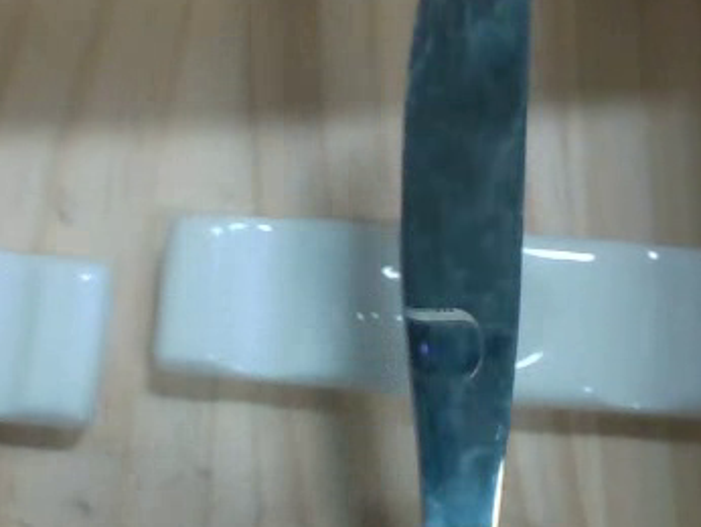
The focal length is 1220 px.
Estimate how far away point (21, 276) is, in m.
0.241
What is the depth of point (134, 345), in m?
0.247
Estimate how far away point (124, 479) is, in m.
0.242
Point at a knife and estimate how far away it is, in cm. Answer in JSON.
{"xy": [469, 59], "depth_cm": 17.2}
